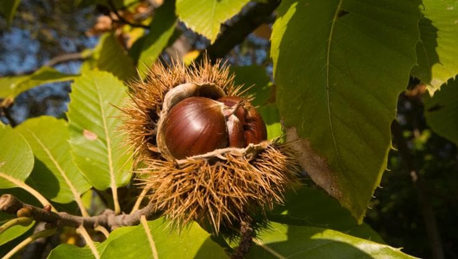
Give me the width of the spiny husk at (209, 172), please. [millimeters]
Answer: Around 77 millimeters, I'd say.
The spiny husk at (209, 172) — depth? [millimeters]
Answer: That's 226 millimeters.
